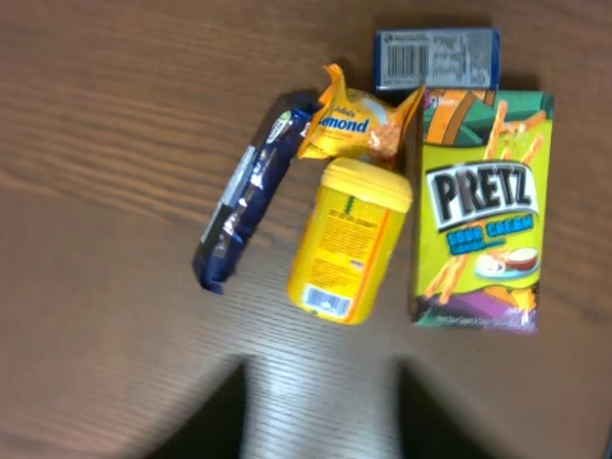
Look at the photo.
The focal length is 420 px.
the packet at column 487, row 126 broader than 2 inches
(yes/no)
Yes
the blue wrapper at column 269, row 153 broader than 2 inches
(yes/no)
No
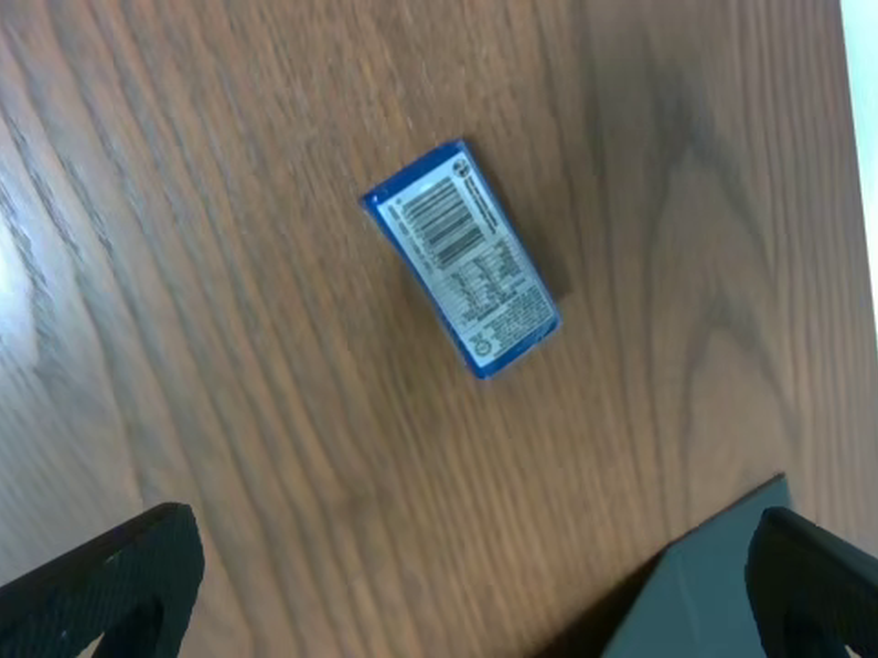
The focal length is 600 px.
the blue packet broader than 0.6 inches
(yes/no)
Yes
